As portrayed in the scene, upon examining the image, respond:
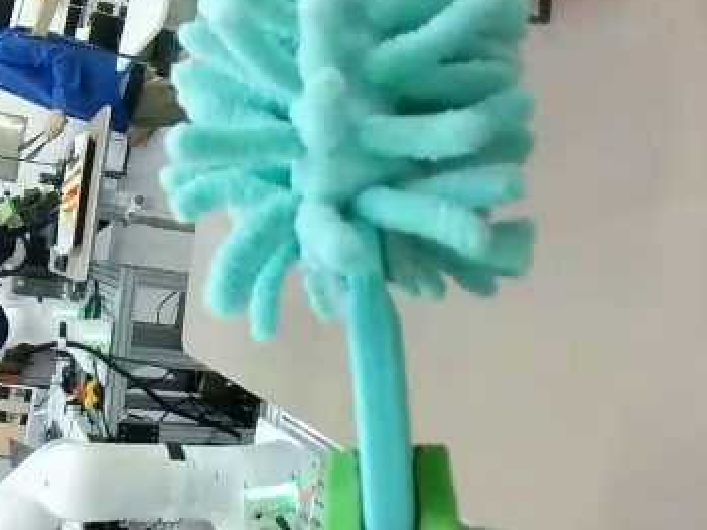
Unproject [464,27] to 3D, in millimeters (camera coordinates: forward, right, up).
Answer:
(117, 19, 39)

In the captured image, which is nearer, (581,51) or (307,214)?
(307,214)

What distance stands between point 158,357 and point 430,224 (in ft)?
8.240

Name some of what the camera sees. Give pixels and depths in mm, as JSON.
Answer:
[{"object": "teal duster", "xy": [357, 55], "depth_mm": 118}]

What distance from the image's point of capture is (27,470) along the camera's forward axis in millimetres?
895

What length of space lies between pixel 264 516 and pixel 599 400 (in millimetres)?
672

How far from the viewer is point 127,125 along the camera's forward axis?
2649mm

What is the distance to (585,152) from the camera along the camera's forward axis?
1.594 feet

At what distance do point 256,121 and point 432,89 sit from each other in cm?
3.1

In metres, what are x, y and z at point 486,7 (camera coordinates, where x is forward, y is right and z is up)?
(0.116, 0.023, 0.043)

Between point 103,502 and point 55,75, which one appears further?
point 55,75

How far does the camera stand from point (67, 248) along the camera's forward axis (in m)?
2.439

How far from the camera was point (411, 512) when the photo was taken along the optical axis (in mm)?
120

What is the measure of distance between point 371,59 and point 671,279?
35.0 cm

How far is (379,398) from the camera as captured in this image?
4.99 inches

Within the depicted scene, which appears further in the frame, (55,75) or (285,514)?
(55,75)

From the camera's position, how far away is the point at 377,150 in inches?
4.66

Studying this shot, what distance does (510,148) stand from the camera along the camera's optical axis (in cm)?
12.4
